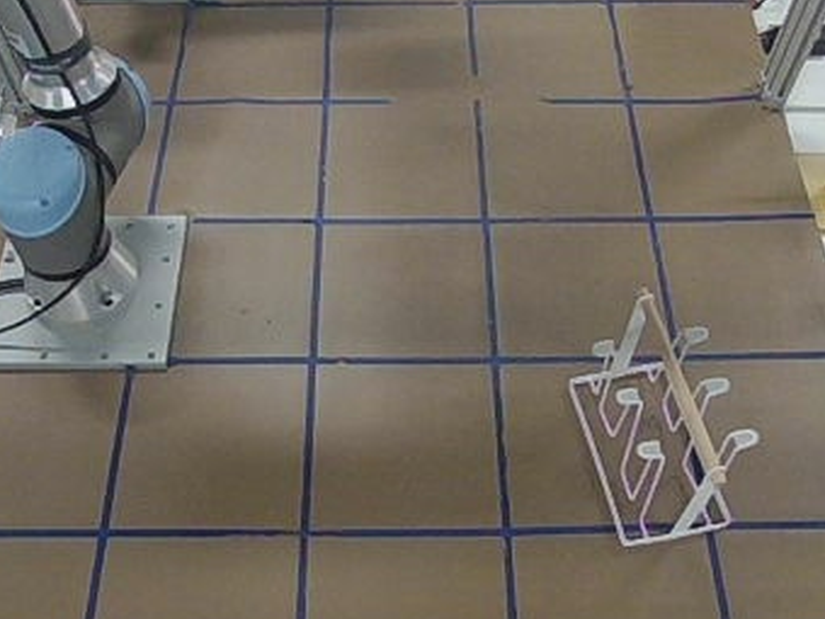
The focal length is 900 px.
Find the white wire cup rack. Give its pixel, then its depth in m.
(651, 457), 0.947 m
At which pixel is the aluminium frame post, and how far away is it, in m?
(809, 18), 1.268 m
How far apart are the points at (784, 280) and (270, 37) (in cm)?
90.8
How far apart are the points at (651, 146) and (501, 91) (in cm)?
25.7
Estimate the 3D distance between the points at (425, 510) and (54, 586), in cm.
43.9
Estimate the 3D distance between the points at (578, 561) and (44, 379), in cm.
71.7
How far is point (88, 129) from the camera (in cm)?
107.8
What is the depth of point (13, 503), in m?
1.085
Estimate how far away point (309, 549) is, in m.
1.053
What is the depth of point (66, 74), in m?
1.036
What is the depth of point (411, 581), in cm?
103.3
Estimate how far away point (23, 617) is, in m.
1.013
